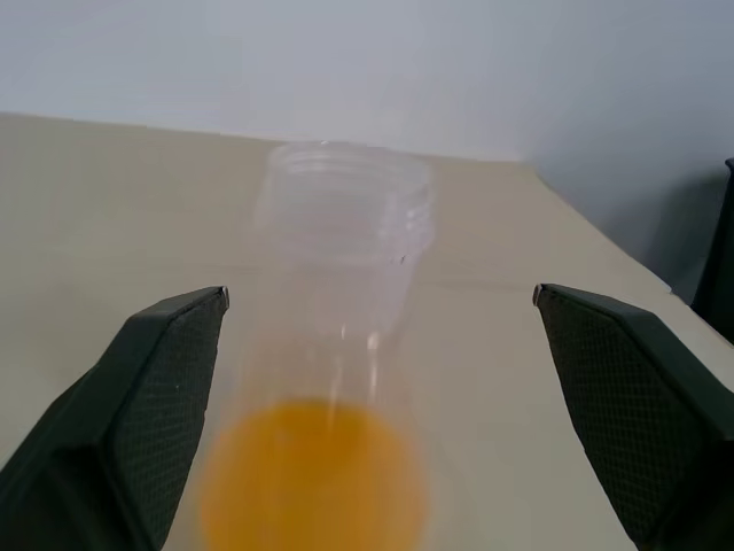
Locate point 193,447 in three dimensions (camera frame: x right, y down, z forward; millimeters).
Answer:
(-30, 31, 80)

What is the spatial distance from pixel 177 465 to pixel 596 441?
2.80 inches

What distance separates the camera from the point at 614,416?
73 mm

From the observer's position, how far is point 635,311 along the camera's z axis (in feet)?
0.246

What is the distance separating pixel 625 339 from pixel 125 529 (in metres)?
0.078

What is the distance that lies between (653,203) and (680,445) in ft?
3.109

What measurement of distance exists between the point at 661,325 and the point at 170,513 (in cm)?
8.4

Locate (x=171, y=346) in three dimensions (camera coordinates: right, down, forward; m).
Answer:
(-0.030, 0.011, 0.071)

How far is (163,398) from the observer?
0.068 m

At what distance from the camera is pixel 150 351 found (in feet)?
0.216

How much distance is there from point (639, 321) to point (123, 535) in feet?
0.272

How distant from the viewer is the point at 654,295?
412mm

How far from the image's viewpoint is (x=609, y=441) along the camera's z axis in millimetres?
74

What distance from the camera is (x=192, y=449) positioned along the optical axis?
80mm

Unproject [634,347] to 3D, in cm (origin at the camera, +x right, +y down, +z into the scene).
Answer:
(4.2, 1.1, 6.9)

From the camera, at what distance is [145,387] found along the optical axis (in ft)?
0.204

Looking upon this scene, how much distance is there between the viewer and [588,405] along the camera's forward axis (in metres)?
0.080

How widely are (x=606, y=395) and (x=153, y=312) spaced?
7.7cm
